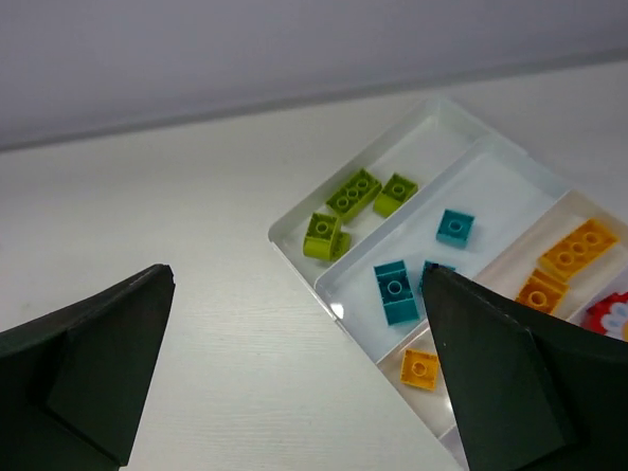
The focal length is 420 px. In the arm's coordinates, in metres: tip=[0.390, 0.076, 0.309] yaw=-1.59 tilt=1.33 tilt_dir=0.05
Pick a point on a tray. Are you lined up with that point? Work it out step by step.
Tray: pixel (489, 191)
Where the gripper would land if it went straight down: (380, 368)
Error right in the image ≈ 0.136 m
Error up in the image ≈ 0.183 m
Image right, in the arm's axes = (cos(yaw), sin(yaw)) = (cos(-1.59), sin(-1.59)) = (-0.019, -1.000)
Image up, in the arm's axes = (-sin(yaw), cos(yaw)) = (1.000, -0.019)
Move = error right × image right + error up × image up = 0.136 × (-0.019, -1.000) + 0.183 × (1.000, -0.019) = (0.180, -0.139) m
Goal = tip + move = (0.390, 0.076) + (0.180, -0.139) = (0.570, -0.063) m
Distance to move = √(0.180² + (-0.139)²) = 0.227 m
Lined up (within 0.02 m)? 0.227 ≥ 0.02, so no
